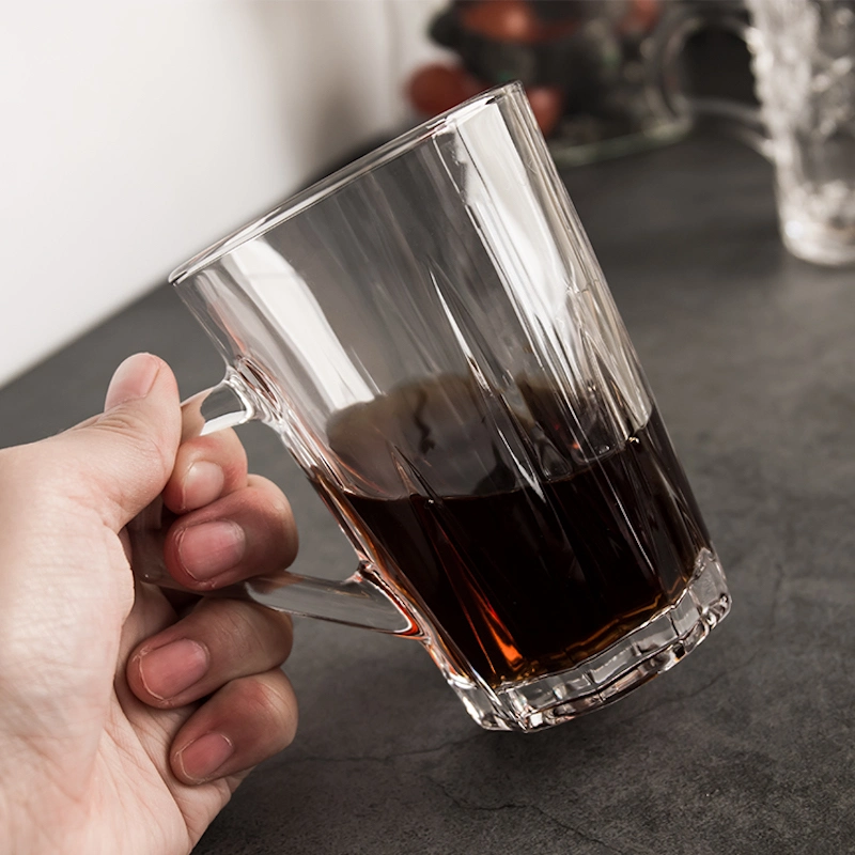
The longest visible dimension of the mug rim at <345, 176> is 3 inches.
The true length of the textured glass base at <608, 663>, not its pixel size, is 2 inches.
The depth of the glass handle at <278, 585> is 14 inches.
